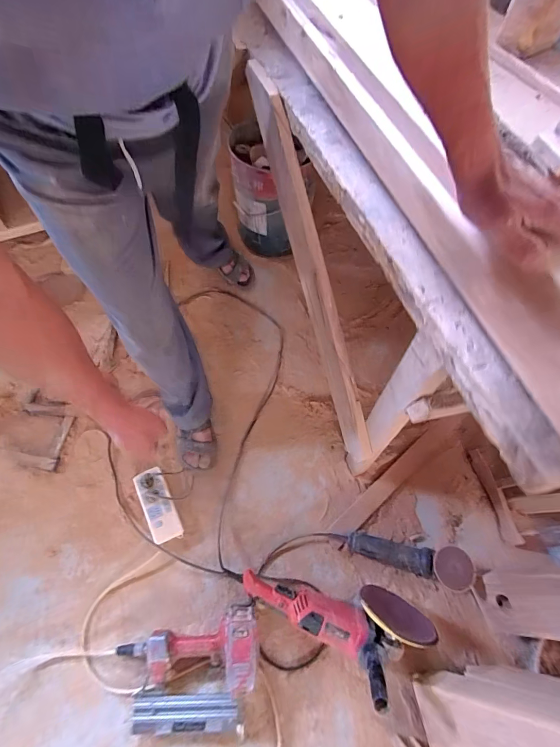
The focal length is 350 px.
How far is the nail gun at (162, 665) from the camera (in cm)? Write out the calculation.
Edge pixels: (114, 652), (258, 652)
True size ≈ 31.7 cm
Size in the image = 258 - 114 = 144 px
Depth = focal length × true size / size in the image = 350 × 31.7 / 144 = 77.0 cm
